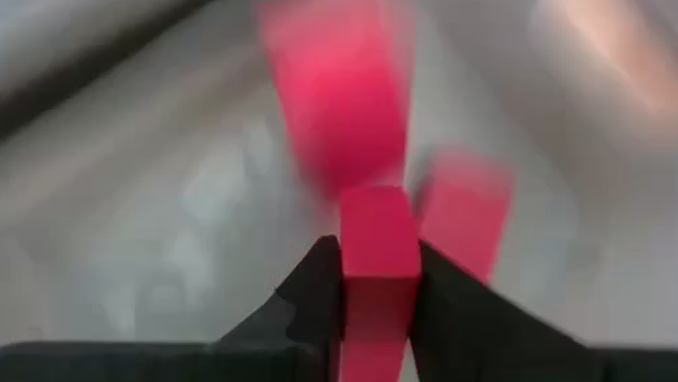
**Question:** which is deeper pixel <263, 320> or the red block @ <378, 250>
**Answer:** Of pixel <263, 320> and the red block @ <378, 250>, the one farther from the camera is the red block @ <378, 250>.

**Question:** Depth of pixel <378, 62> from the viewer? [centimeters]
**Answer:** Seen from the camera, pixel <378, 62> lies at a depth of 12.6 centimeters.

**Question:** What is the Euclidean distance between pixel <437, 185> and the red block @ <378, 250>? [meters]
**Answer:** Taking depth into account, pixel <437, 185> and the red block @ <378, 250> are 0.067 meters apart.

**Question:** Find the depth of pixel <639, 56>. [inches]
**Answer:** In camera coordinates, pixel <639, 56> has a depth of 7.8 inches.

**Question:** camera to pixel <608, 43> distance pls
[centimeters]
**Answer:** The camera is separated from pixel <608, 43> by 19.9 centimeters.

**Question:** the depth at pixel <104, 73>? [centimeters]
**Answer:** The range from the camera to pixel <104, 73> is 16.8 centimeters.

